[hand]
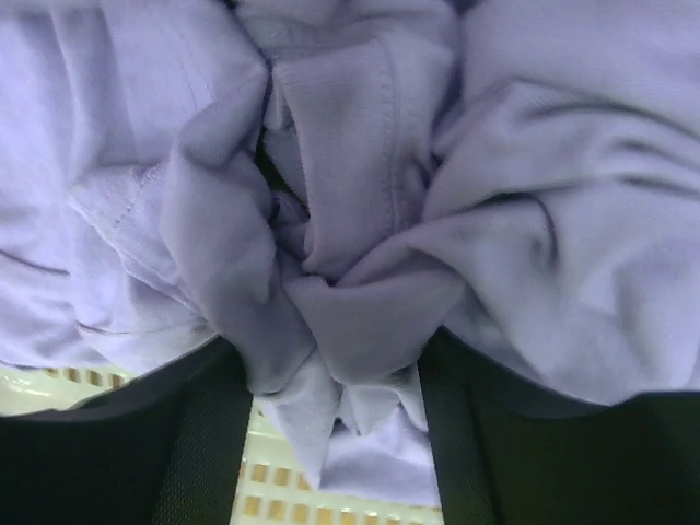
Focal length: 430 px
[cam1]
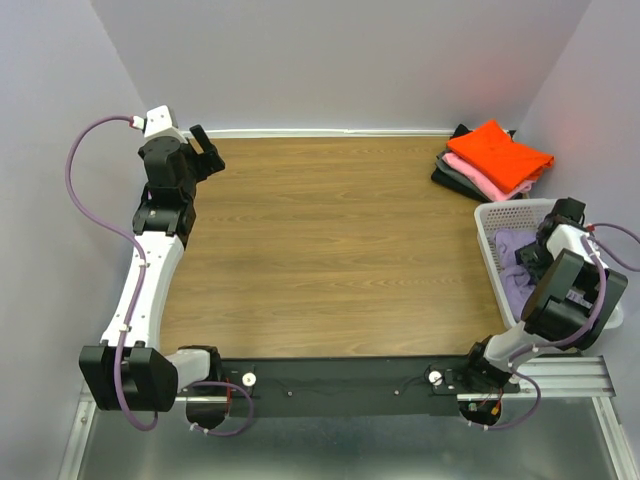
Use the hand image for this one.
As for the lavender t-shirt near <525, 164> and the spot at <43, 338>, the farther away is the spot at <43, 338>.
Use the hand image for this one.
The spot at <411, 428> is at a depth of 14.7cm.
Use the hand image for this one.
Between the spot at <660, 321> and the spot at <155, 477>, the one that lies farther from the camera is the spot at <660, 321>.
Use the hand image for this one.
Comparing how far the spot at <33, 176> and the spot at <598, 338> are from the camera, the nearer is the spot at <598, 338>.
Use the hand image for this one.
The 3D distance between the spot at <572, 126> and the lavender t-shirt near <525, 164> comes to 1.3cm.
